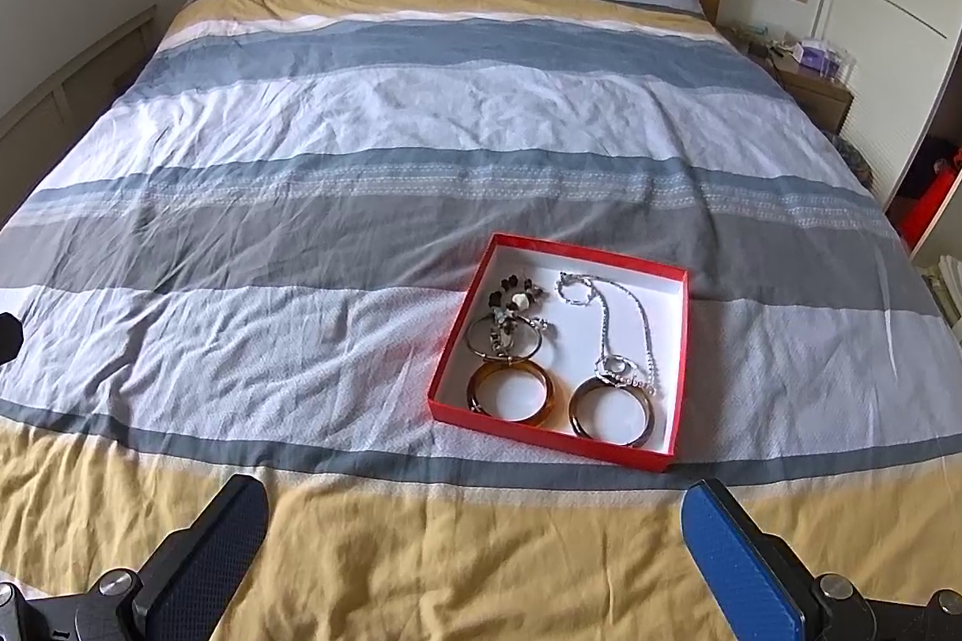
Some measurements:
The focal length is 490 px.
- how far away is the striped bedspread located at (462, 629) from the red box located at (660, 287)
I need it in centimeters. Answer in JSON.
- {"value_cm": 37.0}
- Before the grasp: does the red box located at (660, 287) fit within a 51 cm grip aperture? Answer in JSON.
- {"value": true}
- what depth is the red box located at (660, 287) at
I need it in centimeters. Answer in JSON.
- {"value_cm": 47.6}
